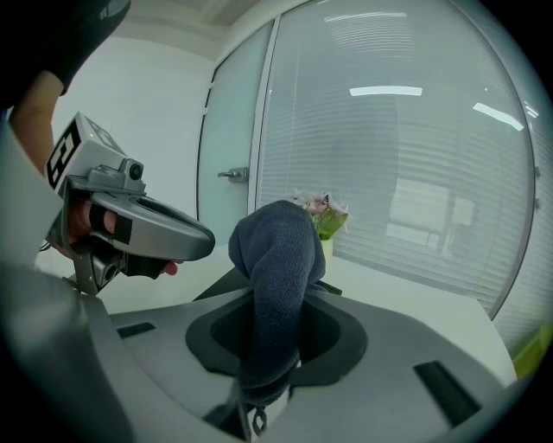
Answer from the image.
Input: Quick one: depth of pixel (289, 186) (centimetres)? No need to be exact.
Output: 51cm
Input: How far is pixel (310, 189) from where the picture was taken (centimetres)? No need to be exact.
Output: 46cm
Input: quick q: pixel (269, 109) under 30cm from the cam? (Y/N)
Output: N
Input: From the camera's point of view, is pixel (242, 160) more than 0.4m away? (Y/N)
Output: Y
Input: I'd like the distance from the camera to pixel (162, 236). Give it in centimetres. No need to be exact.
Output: 8cm
